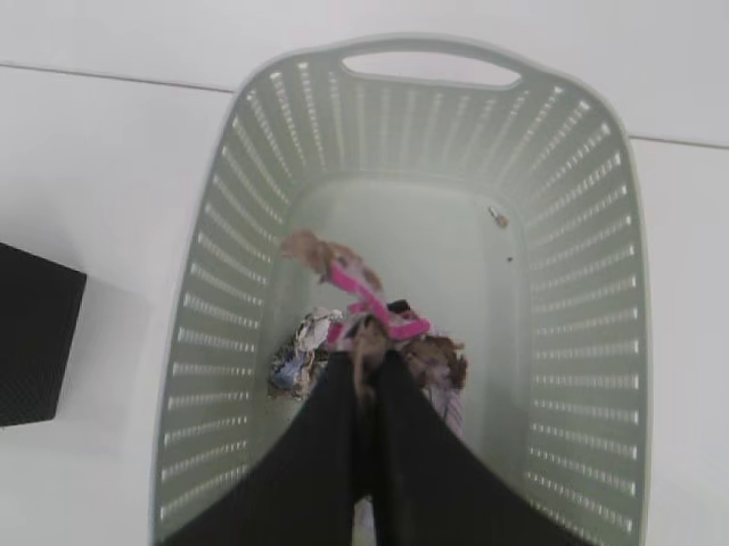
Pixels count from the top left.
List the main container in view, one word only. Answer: Basket
Which sits closer to the camera, the spot at pixel (24, 33) or the basket at (216, 284), in this frame? Answer: basket at (216, 284)
Find the real distance, not the image one, between the basket at (216, 284) and the spot at pixel (156, 472). Measure in mm. Roughly is fine. Digits only. Answer: 72
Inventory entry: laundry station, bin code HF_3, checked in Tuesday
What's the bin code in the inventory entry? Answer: HF_3
Does the spot at pixel (392, 250) appear closer to the camera than the spot at pixel (588, 353) in this picture? Reply YES or NO. Answer: NO.
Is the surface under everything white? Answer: Yes, it's white
What's the distance to the spot at pixel (253, 232) from the camera position in mm? Roughly is fine. Digits only. Answer: 252
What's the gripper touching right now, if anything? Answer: A crumpled brown and pink item
